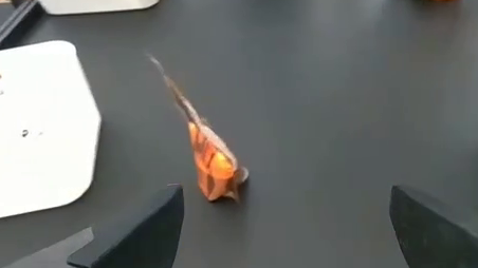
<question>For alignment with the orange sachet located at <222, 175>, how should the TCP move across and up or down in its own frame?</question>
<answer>left: 3.4 centimetres, down: 5.0 centimetres</answer>
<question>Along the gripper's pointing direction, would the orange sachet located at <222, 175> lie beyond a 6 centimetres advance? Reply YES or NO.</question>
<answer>YES</answer>
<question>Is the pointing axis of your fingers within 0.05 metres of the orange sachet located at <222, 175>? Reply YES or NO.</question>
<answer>NO</answer>
